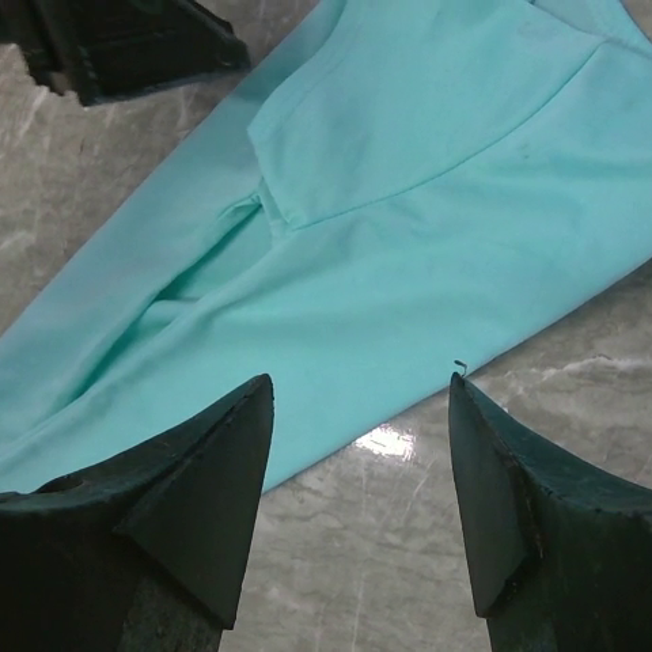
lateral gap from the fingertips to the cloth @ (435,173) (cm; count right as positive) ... 3.3
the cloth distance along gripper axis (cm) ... 15.0
